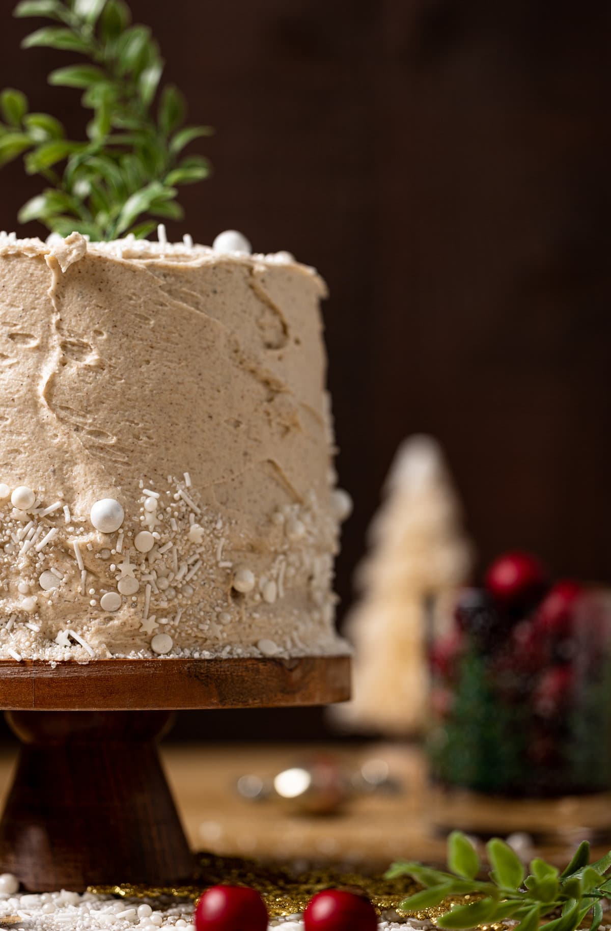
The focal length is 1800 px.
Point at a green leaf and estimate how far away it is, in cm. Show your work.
Position in the image: (56, 39)
Edge pixels: (25, 36), (87, 42)
Span in the image = sqrt((87 - 25)^2 + (42 - 36)^2) = 62 px
Actual span ≈ 2.0 cm
Depth = focal length * actual span / span in the image = 1800 * 2.0 / 62 = 58.1 cm
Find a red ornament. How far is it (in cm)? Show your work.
Position in the image: (516, 581)
Edge pixels: (486, 576), (546, 584)
Span in the image = sqrt((546 - 486)^2 + (584 - 576)^2) = 61 px
Actual span ≈ 2.2 cm
Depth = focal length * actual span / span in the image = 1800 * 2.2 / 61 = 64.9 cm
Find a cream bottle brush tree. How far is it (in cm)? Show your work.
Position in the image: (405, 591)
Edge pixels: (380, 731), (431, 438)
Span in the image = sqrt((431 - 380)^2 + (731 - 438)^2) = 297 px
Actual span ≈ 14.4 cm
Depth = focal length * actual span / span in the image = 1800 * 14.4 / 297 = 87.3 cm
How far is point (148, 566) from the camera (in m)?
0.501
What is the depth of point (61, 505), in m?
0.496
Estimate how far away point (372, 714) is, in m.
0.855
